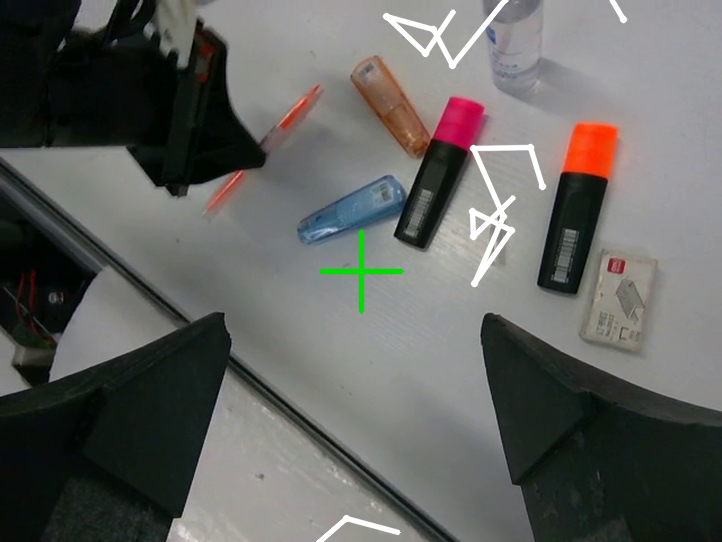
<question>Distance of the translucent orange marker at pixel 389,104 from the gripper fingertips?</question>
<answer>About 0.218 meters</answer>
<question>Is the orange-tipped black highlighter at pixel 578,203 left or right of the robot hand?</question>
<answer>Right</answer>
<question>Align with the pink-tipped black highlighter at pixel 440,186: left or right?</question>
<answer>Right</answer>
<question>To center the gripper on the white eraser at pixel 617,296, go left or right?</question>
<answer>Right</answer>
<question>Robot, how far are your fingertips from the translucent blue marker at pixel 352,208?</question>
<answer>About 0.179 meters</answer>
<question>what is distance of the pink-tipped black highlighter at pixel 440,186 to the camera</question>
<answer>About 0.297 meters</answer>
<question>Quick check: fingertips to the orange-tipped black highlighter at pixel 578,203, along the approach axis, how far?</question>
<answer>About 0.121 meters</answer>
